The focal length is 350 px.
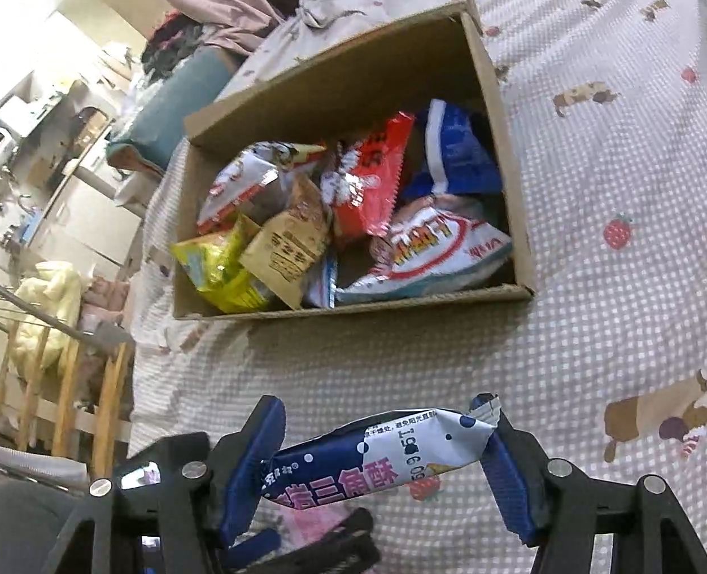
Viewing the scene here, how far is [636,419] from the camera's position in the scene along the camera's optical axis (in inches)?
5.26

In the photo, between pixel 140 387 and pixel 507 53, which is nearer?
pixel 507 53

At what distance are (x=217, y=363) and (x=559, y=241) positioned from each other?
0.332 m

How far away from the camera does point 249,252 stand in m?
0.240

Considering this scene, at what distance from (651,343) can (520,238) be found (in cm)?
10.7

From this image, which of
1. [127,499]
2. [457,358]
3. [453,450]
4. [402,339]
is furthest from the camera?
[402,339]

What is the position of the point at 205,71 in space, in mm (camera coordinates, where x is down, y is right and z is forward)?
(-528, -365, 673)

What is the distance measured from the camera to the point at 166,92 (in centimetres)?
55.9

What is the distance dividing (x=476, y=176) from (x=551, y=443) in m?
0.165

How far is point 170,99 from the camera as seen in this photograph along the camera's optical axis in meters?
0.562

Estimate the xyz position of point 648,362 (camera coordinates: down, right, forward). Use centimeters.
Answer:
(3.9, 16.6, 14.0)

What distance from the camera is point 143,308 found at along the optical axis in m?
0.521

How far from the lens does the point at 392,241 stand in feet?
0.684

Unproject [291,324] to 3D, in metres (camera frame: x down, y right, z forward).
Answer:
(0.034, -0.057, 0.311)

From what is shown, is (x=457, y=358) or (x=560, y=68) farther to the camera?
(x=560, y=68)

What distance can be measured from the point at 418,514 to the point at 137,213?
118.95 inches

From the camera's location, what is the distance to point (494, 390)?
0.188 meters

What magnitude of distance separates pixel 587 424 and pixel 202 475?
7.36 inches

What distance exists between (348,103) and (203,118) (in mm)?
169

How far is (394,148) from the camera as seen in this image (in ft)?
0.746

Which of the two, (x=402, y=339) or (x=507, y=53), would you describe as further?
(x=507, y=53)

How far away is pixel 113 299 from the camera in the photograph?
1.955 meters

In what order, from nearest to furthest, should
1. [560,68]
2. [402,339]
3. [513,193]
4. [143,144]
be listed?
[513,193] → [402,339] → [560,68] → [143,144]
